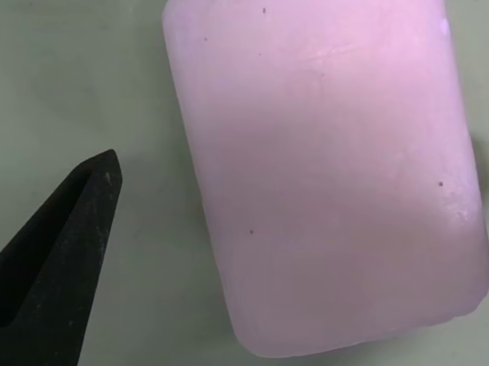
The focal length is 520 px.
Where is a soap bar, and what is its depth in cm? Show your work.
Position in the image: (310, 50)
Opposite edges: (197, 177), (465, 118)
Apparent size = √((465 - 197)² + (177 - 118)²) = 274 px
Physical size ≈ 5.8 cm
Depth = focal length · physical size / apparent size = 520 · 5.8 / 274 = 11.0 cm
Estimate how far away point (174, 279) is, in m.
0.138
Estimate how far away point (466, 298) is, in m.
0.113
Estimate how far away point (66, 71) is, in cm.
13.3
